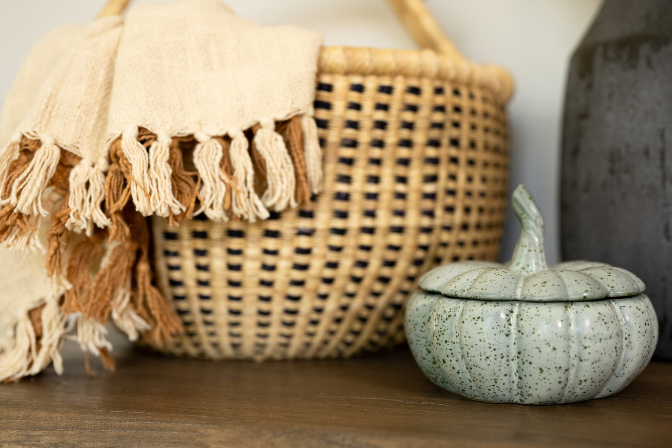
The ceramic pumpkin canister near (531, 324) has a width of 132 millimetres.
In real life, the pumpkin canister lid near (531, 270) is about 118 millimetres long.
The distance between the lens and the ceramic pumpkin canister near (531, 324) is 437 millimetres.
